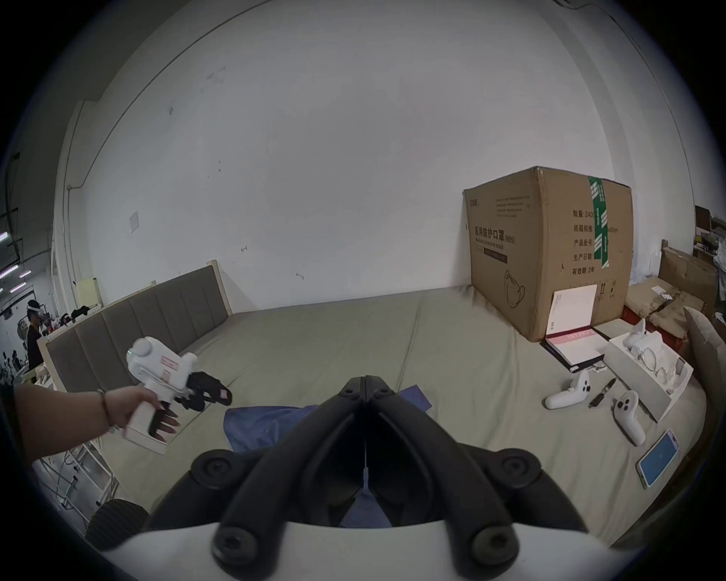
Which is closest to the camera between the surface at x=281, y=365 and the surface at x=247, y=138?
The surface at x=281, y=365.

Camera-to-surface at x=492, y=241 range?
73.5 cm.

The surface at x=301, y=155 is how far from the camera?
95.5 cm.

Compare the depth of the surface at x=309, y=266 and the surface at x=494, y=218. Which is farther?
The surface at x=309, y=266.

